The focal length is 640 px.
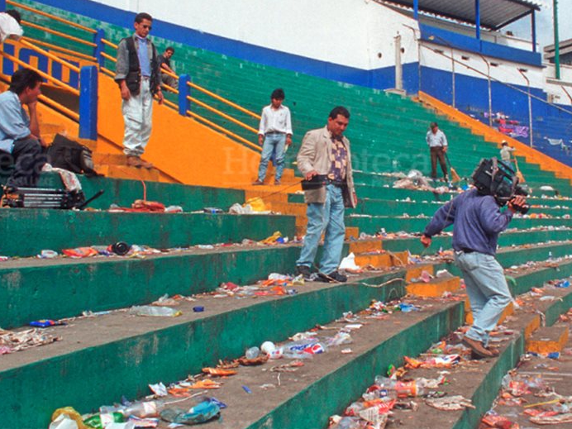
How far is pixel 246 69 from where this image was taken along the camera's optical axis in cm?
1571

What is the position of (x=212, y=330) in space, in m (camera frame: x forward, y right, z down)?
(3.56, -0.39, 0.62)

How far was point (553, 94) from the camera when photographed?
91.4 feet

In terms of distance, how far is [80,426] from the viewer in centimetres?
255

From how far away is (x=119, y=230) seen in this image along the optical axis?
465cm

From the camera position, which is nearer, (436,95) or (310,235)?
(310,235)

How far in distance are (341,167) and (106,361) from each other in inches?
133

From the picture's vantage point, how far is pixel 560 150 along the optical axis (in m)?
17.0

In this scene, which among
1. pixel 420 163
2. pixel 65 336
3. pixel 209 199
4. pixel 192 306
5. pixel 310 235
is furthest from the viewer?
pixel 420 163

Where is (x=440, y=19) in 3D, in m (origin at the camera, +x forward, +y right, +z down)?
(26.99, 6.72, -8.46)

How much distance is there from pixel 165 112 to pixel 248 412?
5.86m

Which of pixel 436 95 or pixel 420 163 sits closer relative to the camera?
pixel 420 163

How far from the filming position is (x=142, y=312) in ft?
11.9

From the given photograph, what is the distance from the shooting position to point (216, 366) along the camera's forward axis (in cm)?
362

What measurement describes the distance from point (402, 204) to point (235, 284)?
210 inches

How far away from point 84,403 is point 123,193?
3.01m

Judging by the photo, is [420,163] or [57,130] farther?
[420,163]

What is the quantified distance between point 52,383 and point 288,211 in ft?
16.2

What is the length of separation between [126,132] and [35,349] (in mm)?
4311

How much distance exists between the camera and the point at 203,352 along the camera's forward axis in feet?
11.5

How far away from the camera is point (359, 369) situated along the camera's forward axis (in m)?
3.83

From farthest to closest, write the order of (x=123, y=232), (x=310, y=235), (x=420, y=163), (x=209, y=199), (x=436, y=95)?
(x=436, y=95) > (x=420, y=163) > (x=209, y=199) > (x=310, y=235) > (x=123, y=232)

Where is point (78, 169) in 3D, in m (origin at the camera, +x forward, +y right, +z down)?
(4.97, -1.56, -0.35)
